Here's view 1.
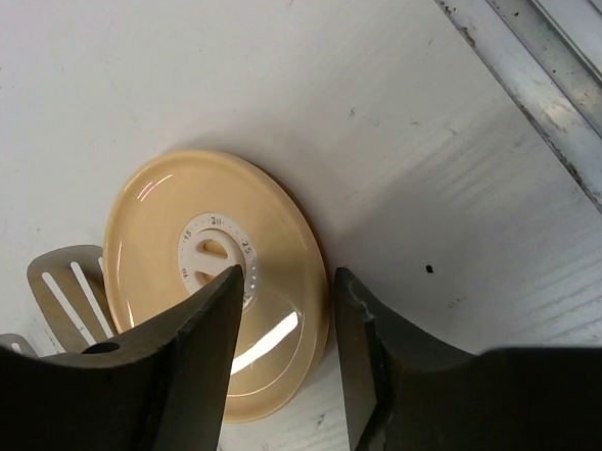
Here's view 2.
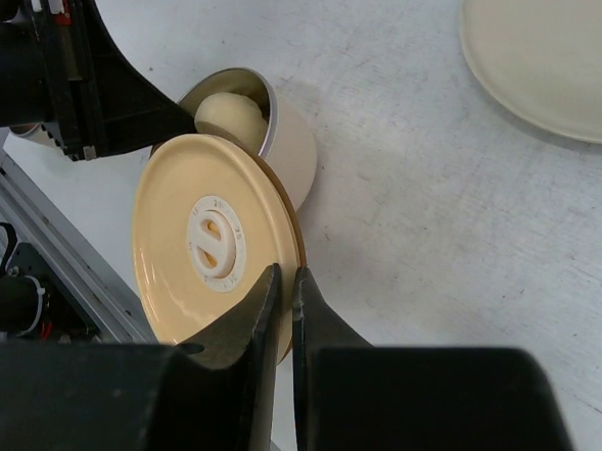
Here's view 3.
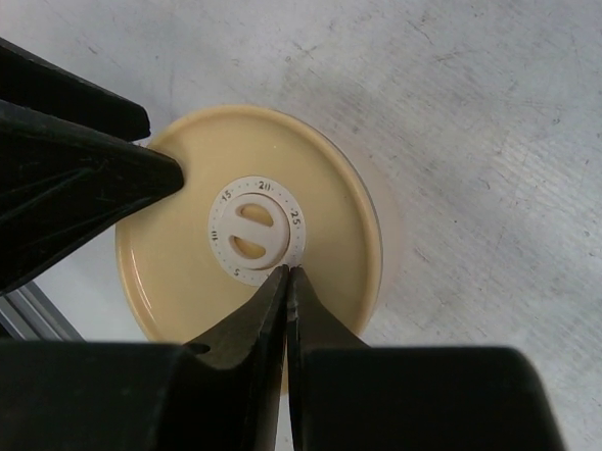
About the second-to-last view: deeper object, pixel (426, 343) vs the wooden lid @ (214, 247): pixel (426, 343)
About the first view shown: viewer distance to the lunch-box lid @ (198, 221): 16 cm
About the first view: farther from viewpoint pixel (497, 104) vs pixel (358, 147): pixel (358, 147)
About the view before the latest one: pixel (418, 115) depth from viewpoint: 29 cm
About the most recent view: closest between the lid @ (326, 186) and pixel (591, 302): the lid @ (326, 186)
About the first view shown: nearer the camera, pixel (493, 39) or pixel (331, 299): pixel (493, 39)
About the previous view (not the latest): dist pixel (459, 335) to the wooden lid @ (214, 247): 17 cm
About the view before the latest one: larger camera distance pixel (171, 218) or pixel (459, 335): pixel (459, 335)
